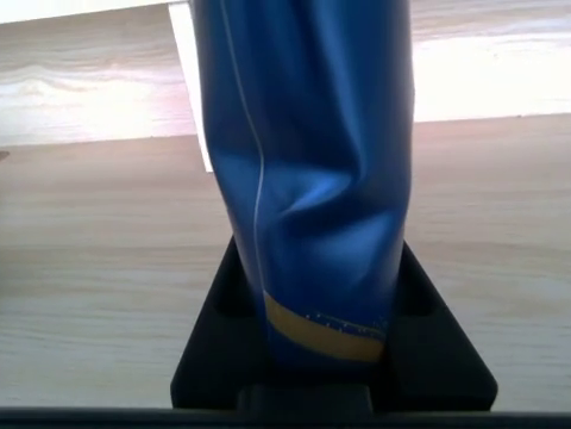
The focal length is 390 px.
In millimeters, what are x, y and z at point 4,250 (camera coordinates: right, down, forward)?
(-262, 34, 363)

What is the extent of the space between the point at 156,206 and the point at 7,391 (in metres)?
0.198

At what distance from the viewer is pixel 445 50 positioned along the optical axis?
1.385 feet

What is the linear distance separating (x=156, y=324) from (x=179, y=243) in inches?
3.44

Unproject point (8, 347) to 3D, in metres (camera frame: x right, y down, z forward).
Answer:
(-0.187, 0.090, 0.264)

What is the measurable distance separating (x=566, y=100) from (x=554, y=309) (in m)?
0.309

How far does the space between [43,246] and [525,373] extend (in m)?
0.385

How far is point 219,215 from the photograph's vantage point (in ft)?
1.192

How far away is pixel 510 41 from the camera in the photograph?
40.8cm

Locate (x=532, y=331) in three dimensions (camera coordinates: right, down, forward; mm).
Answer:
(140, 66, 222)

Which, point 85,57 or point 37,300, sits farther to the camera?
point 85,57

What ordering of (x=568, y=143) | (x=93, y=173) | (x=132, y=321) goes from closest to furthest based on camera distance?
(x=132, y=321) < (x=568, y=143) < (x=93, y=173)

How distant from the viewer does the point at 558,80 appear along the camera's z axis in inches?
16.63

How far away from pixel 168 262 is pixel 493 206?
0.267m

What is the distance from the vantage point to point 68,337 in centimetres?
26.4

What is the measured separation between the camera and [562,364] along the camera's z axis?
20.5cm

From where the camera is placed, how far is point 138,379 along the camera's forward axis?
0.230 metres

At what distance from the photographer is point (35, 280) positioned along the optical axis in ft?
1.049

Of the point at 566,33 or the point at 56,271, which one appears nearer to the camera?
the point at 56,271

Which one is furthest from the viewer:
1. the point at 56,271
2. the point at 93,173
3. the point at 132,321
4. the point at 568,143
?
the point at 93,173

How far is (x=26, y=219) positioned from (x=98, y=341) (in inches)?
8.73

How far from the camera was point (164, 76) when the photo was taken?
505mm

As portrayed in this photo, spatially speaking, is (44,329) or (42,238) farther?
(42,238)
